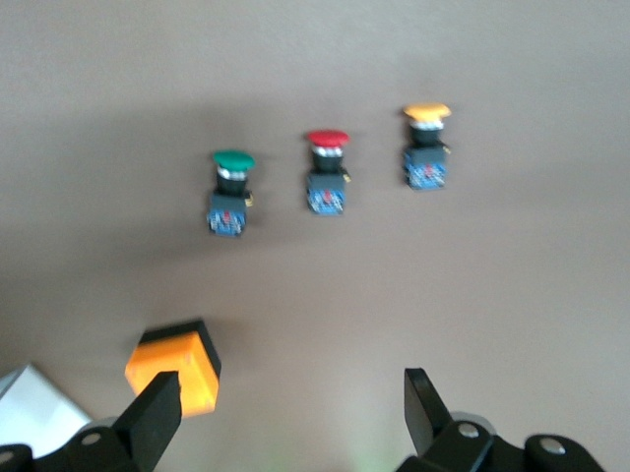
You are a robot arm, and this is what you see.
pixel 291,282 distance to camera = 434 mm
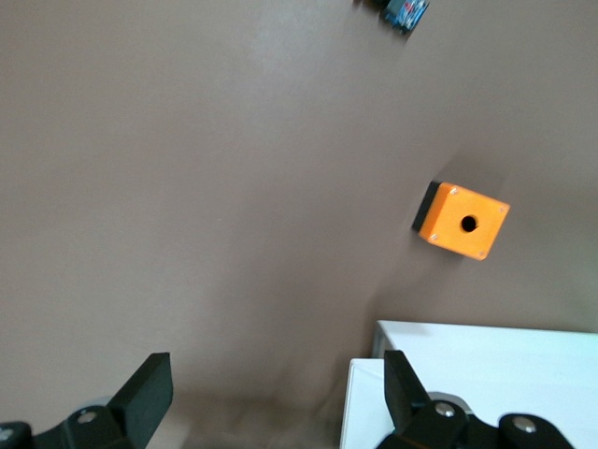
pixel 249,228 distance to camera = 481 mm
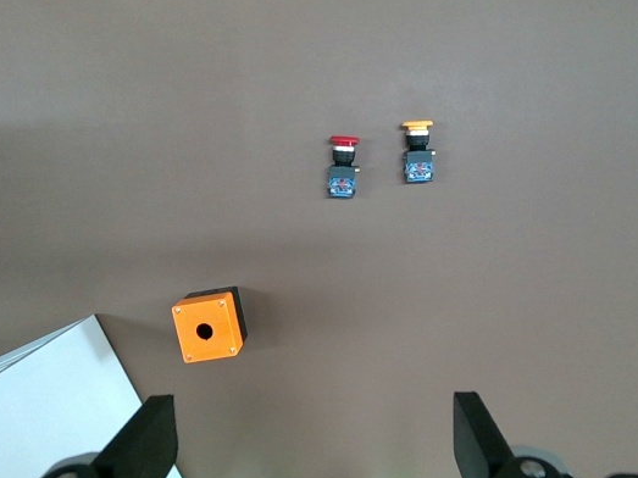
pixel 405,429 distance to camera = 688 mm
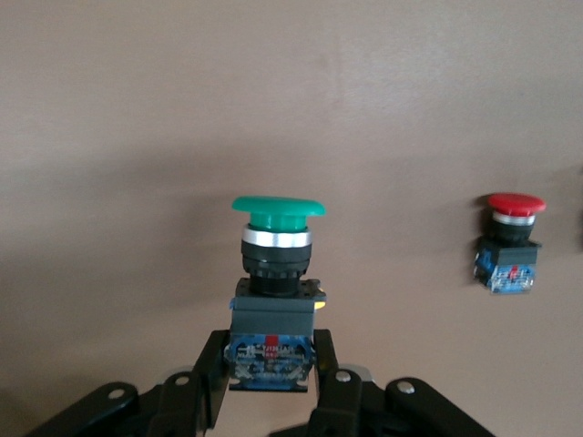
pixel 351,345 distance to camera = 316 mm
